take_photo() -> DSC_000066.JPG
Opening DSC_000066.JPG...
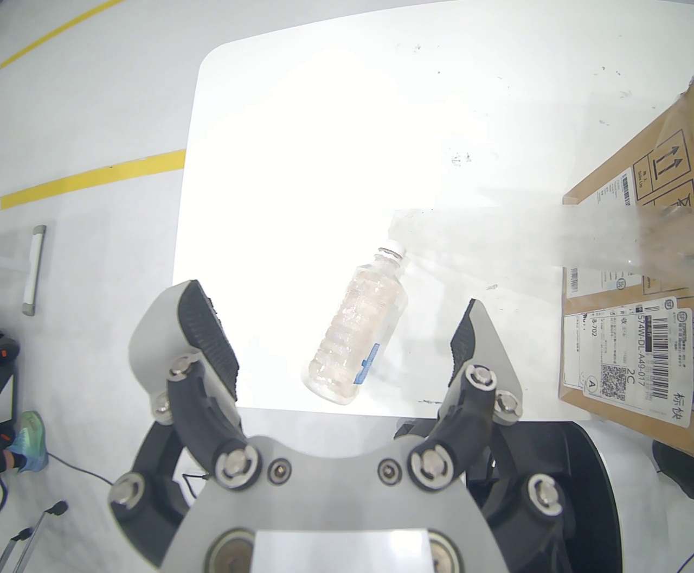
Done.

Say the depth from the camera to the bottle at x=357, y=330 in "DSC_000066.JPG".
27 cm
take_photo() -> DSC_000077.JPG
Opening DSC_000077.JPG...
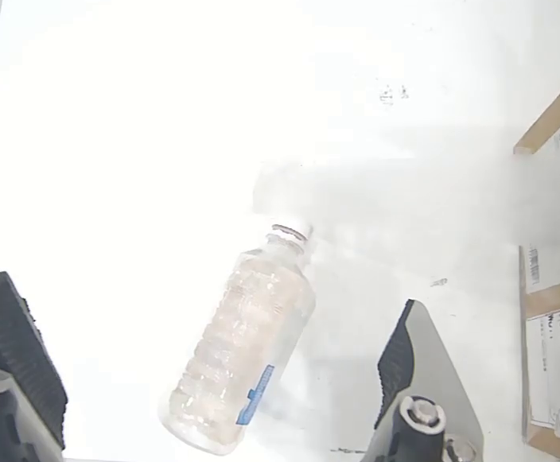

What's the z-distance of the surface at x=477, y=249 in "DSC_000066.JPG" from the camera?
31 cm
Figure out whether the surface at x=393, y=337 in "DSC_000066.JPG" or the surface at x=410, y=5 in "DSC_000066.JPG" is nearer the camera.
The surface at x=393, y=337 in "DSC_000066.JPG"
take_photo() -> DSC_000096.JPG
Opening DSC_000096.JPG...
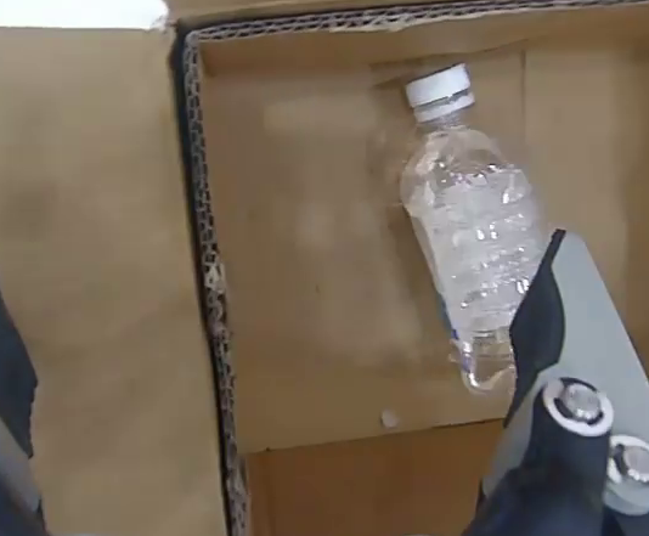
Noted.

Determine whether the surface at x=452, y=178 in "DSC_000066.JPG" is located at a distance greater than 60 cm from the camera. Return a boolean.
False
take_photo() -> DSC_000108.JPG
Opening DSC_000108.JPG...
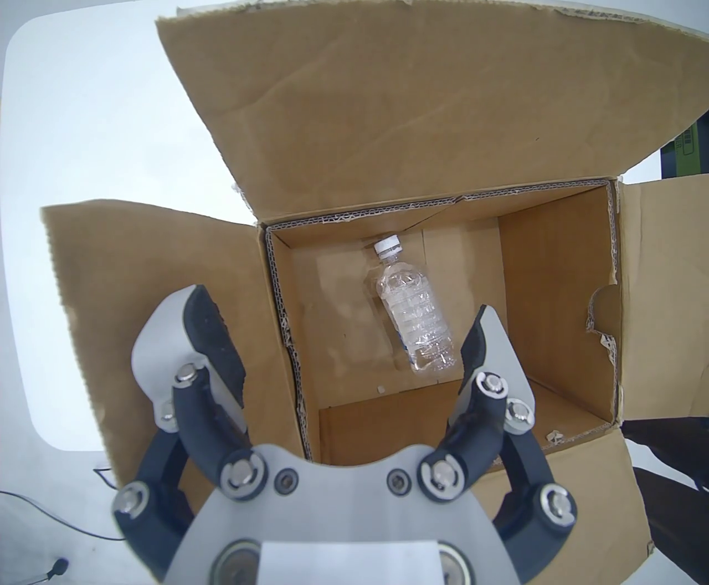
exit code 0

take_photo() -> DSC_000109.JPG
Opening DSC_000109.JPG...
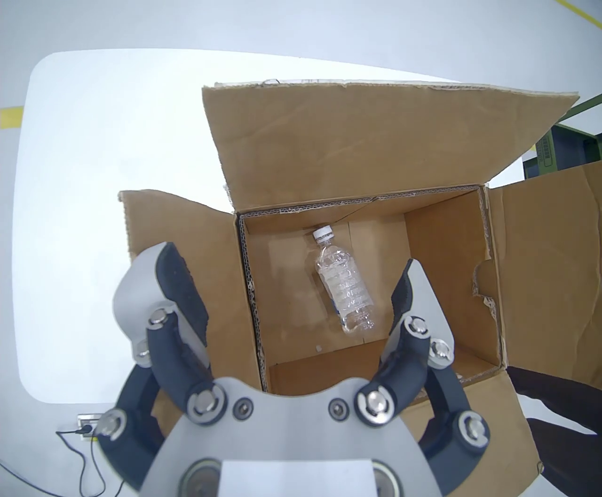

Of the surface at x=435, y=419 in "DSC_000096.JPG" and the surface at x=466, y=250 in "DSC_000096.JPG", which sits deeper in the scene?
The surface at x=435, y=419 in "DSC_000096.JPG"
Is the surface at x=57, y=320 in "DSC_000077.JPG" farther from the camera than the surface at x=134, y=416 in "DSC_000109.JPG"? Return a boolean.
True
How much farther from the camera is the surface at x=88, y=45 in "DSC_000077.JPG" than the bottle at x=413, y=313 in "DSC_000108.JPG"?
6 cm
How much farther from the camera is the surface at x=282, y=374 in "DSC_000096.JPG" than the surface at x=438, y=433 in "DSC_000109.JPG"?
28 cm
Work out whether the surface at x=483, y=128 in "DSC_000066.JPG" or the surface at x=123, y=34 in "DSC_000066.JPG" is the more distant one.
The surface at x=123, y=34 in "DSC_000066.JPG"
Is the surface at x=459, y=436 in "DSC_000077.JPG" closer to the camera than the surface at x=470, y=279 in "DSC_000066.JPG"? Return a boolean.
True
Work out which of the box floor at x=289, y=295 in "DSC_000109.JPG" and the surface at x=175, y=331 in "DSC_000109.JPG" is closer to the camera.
The surface at x=175, y=331 in "DSC_000109.JPG"
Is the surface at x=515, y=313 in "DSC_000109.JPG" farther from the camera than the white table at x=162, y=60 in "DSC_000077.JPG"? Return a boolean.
False
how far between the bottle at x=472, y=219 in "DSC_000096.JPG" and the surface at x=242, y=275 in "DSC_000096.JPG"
13 cm
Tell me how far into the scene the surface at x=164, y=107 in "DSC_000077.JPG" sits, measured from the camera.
37 cm
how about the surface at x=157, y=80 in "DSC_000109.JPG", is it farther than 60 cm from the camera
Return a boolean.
False
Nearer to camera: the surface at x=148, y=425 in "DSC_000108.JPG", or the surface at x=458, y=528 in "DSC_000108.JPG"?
The surface at x=458, y=528 in "DSC_000108.JPG"
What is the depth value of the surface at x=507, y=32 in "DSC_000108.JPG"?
8 cm
